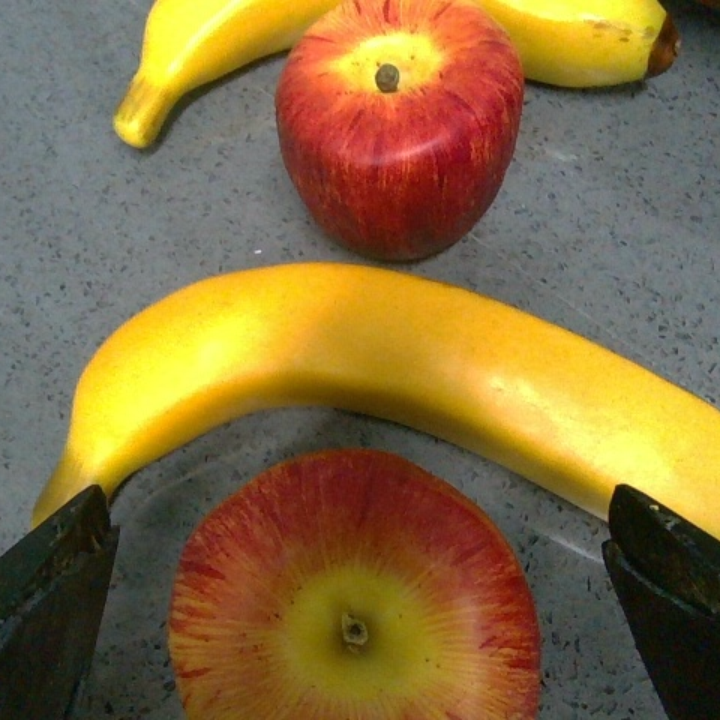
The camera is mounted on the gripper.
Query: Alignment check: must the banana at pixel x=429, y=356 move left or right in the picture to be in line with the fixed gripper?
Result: left
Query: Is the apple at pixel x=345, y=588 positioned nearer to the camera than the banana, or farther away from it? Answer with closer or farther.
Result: closer
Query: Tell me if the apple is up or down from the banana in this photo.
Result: down
